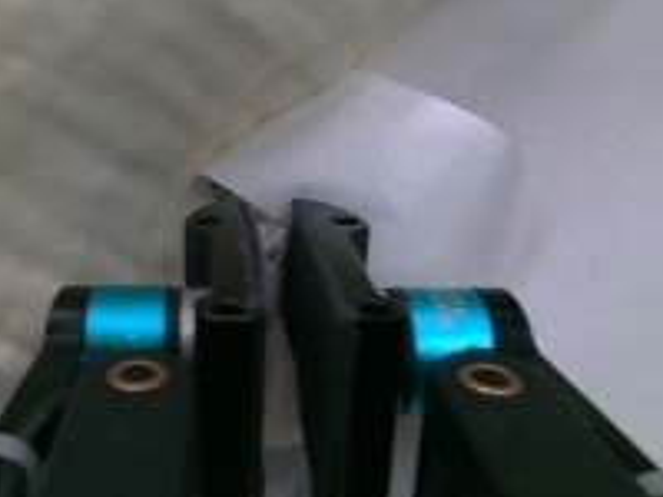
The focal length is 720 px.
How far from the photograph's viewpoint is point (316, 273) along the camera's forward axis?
0.274 feet

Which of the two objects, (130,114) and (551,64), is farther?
(551,64)

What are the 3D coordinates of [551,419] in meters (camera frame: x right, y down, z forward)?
(0.019, 0.015, 0.068)

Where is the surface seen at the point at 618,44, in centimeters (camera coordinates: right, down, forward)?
(5.4, -3.9, 14.9)

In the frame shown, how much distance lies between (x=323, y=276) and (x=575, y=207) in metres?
0.07

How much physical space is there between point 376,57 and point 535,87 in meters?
0.03

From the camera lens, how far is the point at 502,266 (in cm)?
12.6

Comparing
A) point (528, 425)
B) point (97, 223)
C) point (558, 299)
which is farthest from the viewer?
point (558, 299)

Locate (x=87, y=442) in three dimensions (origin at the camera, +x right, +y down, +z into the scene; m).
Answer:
(-0.020, 0.016, 0.058)

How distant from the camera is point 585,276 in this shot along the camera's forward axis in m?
0.13

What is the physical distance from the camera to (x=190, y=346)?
0.246 ft

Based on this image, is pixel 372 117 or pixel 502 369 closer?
pixel 502 369

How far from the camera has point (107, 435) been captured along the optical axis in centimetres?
5.9

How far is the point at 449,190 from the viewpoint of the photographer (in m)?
0.10

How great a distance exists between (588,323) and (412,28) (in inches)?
2.43

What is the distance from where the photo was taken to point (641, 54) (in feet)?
0.49

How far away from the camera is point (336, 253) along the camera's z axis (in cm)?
8.6

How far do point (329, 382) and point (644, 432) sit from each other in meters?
0.07

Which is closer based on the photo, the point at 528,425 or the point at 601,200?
the point at 528,425

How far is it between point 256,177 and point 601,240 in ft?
0.22

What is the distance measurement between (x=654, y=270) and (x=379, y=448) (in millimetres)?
73

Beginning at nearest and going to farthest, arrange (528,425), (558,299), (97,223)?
(528,425), (97,223), (558,299)

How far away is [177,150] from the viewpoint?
9.1 cm
